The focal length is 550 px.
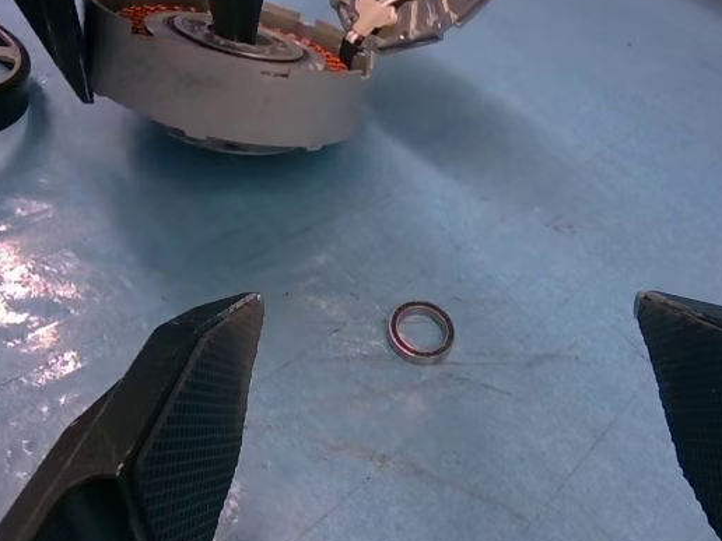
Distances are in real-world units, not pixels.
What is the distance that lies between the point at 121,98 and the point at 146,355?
122mm

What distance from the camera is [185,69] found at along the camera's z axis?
15.9 cm

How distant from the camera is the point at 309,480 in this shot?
14.4cm

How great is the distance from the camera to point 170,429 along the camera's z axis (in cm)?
6.7

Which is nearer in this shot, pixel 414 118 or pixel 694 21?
pixel 414 118

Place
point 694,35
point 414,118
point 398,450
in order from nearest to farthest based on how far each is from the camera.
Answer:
point 398,450 → point 414,118 → point 694,35

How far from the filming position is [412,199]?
0.702 ft

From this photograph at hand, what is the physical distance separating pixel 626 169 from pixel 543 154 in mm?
43

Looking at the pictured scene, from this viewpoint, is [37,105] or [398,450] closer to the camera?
[398,450]

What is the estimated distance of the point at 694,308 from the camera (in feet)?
0.276

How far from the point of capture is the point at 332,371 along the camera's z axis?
16.4 centimetres

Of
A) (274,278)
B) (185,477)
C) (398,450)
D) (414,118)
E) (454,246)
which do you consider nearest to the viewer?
(185,477)

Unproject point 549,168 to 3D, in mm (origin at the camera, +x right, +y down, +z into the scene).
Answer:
(85, -46, 244)

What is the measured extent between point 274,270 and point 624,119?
212 mm

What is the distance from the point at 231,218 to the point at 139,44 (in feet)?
0.199

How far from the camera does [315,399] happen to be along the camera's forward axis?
158 millimetres

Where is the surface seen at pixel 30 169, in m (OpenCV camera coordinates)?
(-0.110, -0.034, 0.187)

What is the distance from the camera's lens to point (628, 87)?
0.306m

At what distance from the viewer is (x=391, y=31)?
0.691 feet

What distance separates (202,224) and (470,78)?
16.3cm

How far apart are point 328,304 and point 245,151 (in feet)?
0.186

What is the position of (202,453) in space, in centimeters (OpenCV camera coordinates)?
(-2.1, 2.4, 7.5)

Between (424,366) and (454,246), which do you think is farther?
(454,246)
